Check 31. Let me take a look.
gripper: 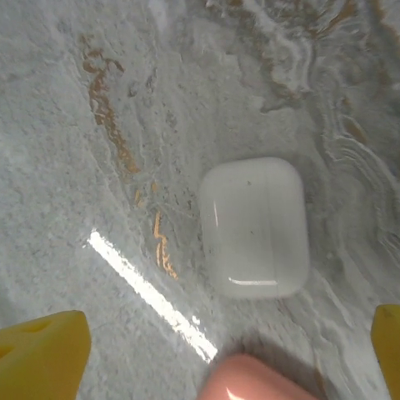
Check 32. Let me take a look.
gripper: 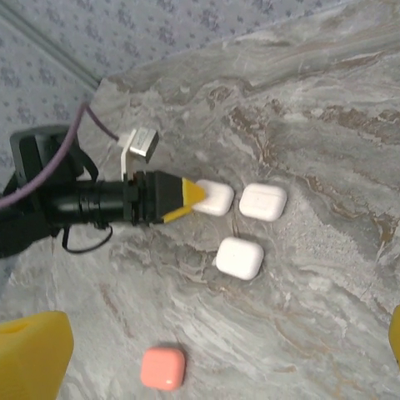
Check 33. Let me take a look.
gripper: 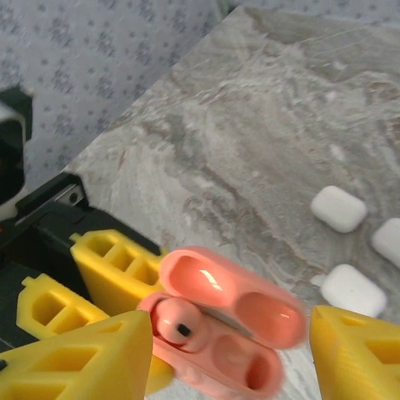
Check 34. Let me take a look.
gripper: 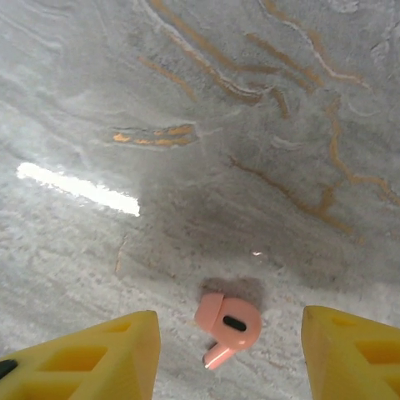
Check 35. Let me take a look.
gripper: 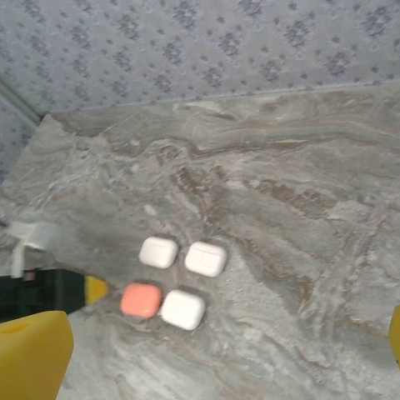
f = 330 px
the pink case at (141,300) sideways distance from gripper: Left 120 millimeters
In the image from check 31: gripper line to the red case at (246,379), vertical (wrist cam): Down 58 millimeters
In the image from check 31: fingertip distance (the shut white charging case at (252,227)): 48 millimeters
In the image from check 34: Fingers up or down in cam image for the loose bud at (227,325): Down
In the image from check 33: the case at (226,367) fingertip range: 35 millimeters
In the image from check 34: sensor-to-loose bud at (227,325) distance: 107 millimeters
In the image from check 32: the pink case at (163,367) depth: 379 millimeters
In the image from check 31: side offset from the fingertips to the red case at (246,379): Right 8 millimeters
